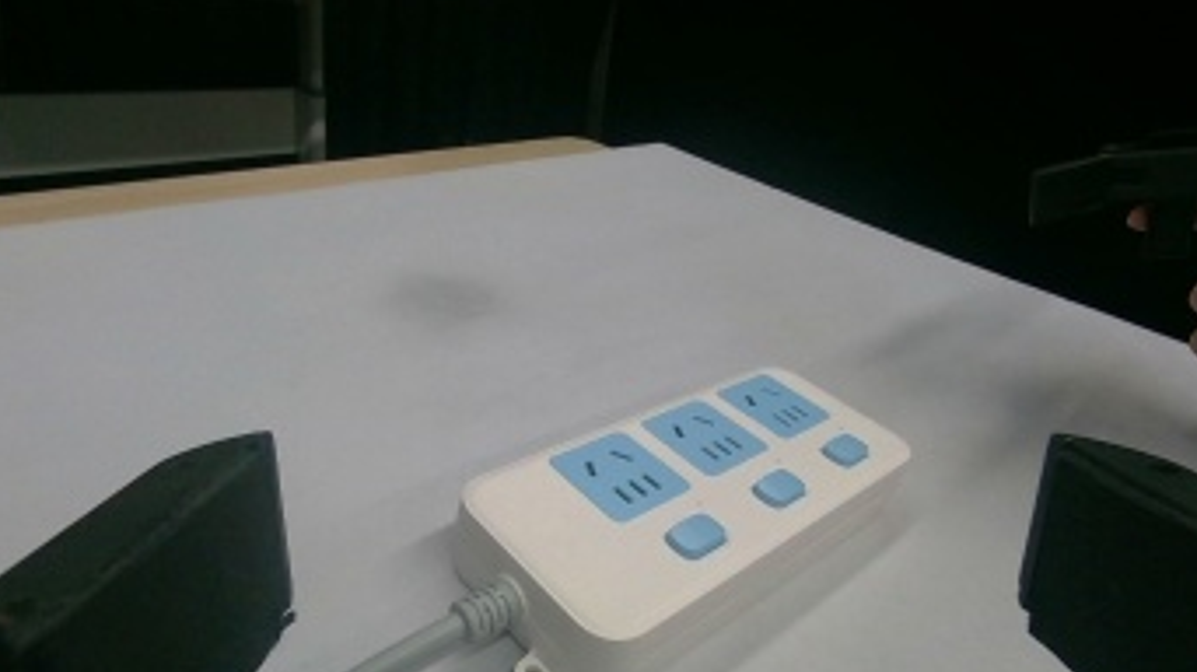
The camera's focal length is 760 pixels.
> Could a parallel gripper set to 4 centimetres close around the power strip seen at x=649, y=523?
no
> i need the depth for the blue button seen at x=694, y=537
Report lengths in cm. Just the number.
22.0
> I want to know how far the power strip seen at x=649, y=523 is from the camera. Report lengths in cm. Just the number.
22.4
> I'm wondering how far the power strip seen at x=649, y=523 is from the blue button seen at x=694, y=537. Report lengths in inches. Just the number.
0.6
